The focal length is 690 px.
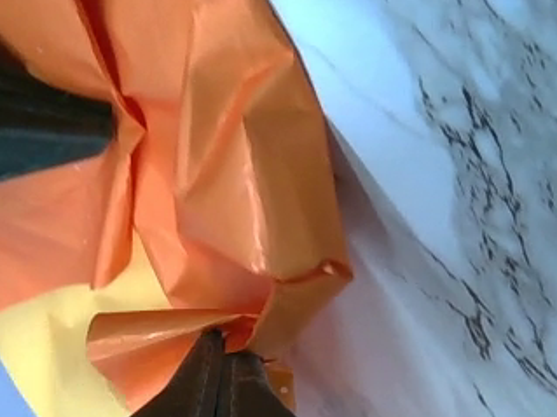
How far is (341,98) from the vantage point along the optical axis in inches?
5.16

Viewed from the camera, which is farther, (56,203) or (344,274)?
(56,203)

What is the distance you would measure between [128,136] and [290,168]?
0.06 m

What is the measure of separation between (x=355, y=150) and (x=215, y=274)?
0.144 ft

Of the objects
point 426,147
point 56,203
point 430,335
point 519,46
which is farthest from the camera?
point 56,203

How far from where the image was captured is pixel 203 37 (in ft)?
0.43

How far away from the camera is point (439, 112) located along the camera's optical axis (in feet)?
0.39

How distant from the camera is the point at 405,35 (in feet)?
0.37

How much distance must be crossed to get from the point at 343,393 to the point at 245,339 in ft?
0.29

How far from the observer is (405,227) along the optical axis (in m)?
0.14

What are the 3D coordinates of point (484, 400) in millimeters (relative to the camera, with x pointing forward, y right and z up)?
(168, 51, -48)

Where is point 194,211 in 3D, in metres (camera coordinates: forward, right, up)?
(0.148, -0.018, -0.001)

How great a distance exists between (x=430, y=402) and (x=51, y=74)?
132mm

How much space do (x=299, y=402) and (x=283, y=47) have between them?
15.2 cm

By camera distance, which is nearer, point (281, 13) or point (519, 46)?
point (519, 46)

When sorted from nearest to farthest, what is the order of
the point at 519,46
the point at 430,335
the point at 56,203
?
1. the point at 519,46
2. the point at 430,335
3. the point at 56,203

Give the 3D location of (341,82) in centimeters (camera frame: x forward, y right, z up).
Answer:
(12.8, 1.1, 2.3)

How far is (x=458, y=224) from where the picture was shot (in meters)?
0.13

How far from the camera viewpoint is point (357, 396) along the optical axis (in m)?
0.21

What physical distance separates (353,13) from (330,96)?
20mm

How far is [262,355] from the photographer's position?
0.14 meters

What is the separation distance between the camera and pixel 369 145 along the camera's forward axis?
0.14 metres

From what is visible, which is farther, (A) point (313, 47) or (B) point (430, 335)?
(B) point (430, 335)
